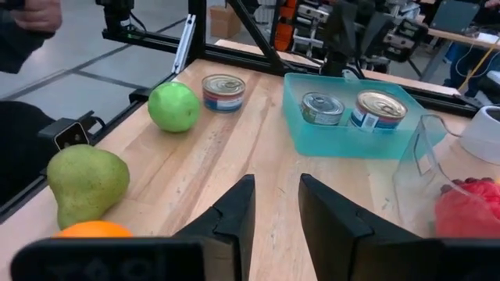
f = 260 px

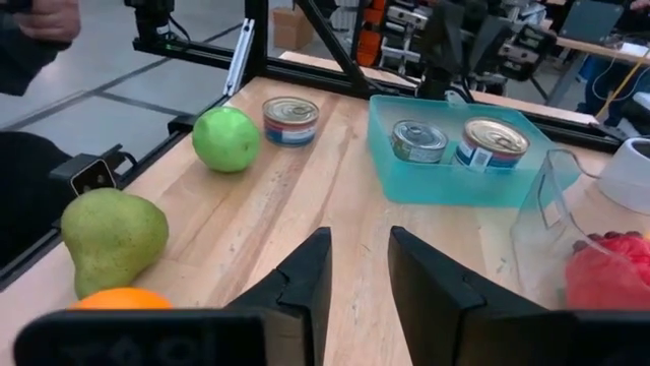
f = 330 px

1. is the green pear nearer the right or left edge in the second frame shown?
Left.
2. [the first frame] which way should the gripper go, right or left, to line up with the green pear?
Left.
